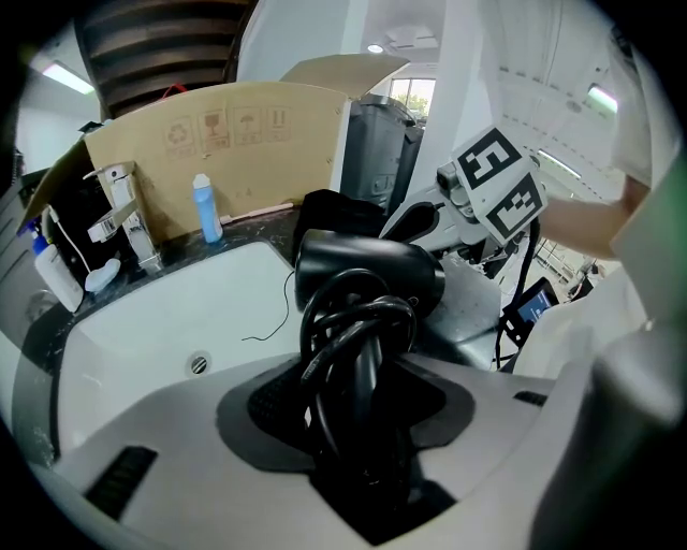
Question: What is the depth value of the black hair dryer (cm)? Digits only. Not visible? Then just say "None".
Answer: 12.1

